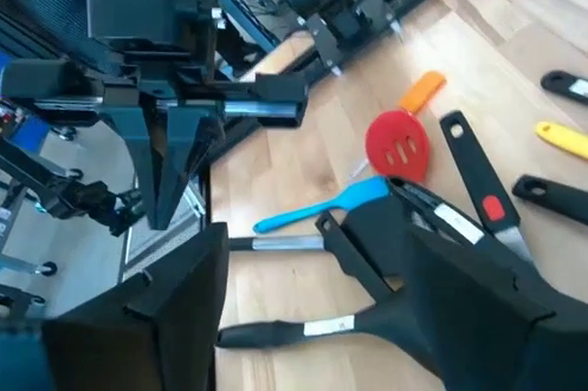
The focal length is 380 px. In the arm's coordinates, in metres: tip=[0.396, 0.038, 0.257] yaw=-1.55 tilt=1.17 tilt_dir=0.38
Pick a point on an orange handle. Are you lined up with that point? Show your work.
Orange handle: pixel (422, 91)
Going straight down, the gripper lands at: (544, 385)
Error right in the image ≈ -0.007 m
Error up in the image ≈ 0.323 m
Image right, in the arm's axes = (cos(yaw), sin(yaw)) = (cos(-1.55), sin(-1.55)) = (0.021, -1.000)
Image up, in the arm's axes = (-sin(yaw), cos(yaw)) = (1.000, 0.021)
Move = error right * image right + error up * image up = -0.007 * (0.021, -1.000) + 0.323 * (1.000, 0.021) = (0.323, 0.014) m
New position = tip + move = (0.396, 0.038) + (0.323, 0.014) = (0.719, 0.052) m
Distance to move = sqrt(0.323^2 + 0.014^2) = 0.323 m
Lined up (within 0.02 m)? 0.323 >= 0.02, so no
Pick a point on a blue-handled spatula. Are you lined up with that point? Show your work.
Blue-handled spatula: pixel (308, 213)
Going straight down, the gripper lands at: (544, 385)
Error right in the image ≈ -0.189 m
Error up in the image ≈ 0.221 m
Image right, in the arm's axes = (cos(yaw), sin(yaw)) = (cos(-1.55), sin(-1.55)) = (0.021, -1.000)
Image up, in the arm's axes = (-sin(yaw), cos(yaw)) = (1.000, 0.021)
Move = error right * image right + error up * image up = -0.189 * (0.021, -1.000) + 0.221 * (1.000, 0.021) = (0.217, 0.194) m
New position = tip + move = (0.396, 0.038) + (0.217, 0.194) = (0.613, 0.232) m
Distance to move = sqrt(0.217^2 + 0.194^2) = 0.291 m
Lined up (within 0.02 m)? 0.291 >= 0.02, so no
